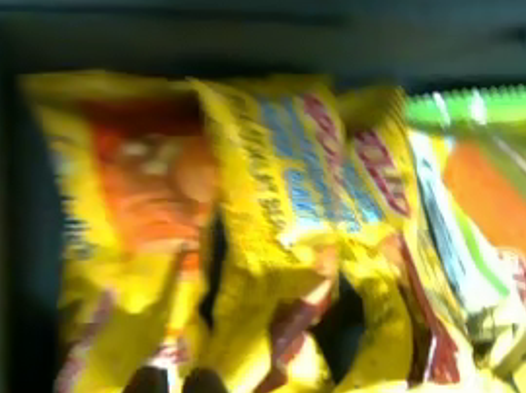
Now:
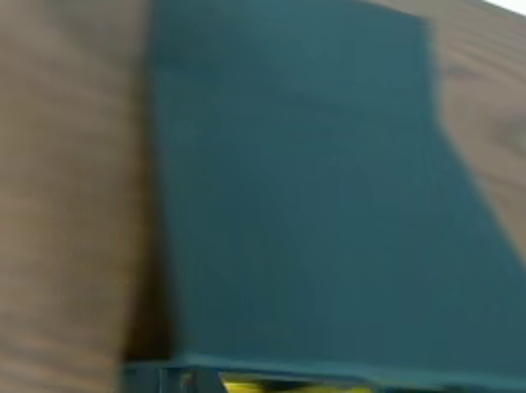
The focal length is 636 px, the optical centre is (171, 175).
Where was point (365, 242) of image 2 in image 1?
out of view
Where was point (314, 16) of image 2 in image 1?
out of view
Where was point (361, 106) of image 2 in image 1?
out of view
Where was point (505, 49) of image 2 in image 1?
out of view
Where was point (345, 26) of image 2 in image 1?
out of view
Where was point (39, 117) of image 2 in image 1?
out of view
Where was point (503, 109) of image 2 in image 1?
out of view
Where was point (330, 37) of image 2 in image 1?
out of view
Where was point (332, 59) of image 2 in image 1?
out of view
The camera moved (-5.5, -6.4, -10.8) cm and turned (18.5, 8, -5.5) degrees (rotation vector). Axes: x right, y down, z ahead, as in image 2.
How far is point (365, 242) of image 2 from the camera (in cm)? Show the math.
In image 1: out of view, so can't triangulate
Depth: about 29.8 cm
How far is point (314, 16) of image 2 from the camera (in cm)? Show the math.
In image 1: out of view, so can't triangulate
Depth: about 39.6 cm
